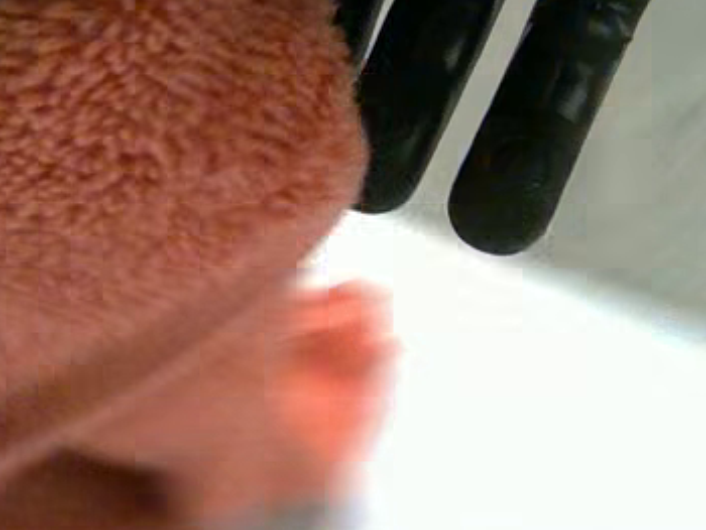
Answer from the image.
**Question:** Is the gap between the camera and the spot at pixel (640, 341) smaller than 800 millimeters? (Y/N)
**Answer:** Y.

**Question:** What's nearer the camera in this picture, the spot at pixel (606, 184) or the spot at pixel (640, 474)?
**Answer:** The spot at pixel (640, 474).

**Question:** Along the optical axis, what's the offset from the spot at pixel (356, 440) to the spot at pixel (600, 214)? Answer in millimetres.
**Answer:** 338 millimeters.

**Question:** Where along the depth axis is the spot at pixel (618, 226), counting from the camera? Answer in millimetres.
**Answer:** 659 millimeters.

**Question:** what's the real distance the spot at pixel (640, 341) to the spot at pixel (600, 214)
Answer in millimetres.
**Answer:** 219 millimeters.

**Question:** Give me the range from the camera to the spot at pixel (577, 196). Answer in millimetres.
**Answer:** 669 millimeters.

